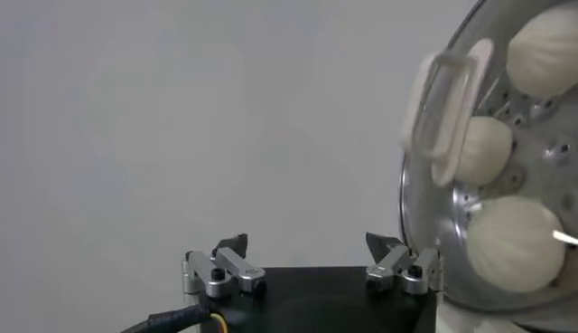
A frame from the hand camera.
Q1. depth of pixel (164, 143)
Reply in plain English.
A1. 61.2 cm.

Q2. Please report the distance between the lens and pixel (330, 160). Reply in plain English.
A2. About 61.4 cm.

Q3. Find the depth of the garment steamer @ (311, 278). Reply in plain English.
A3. I don't see a garment steamer.

Q4. Point to a baozi, then give the depth in cm.
A4. (510, 244), 23.1 cm

Q5. Locate the steamer with one point.
A5. (453, 237)

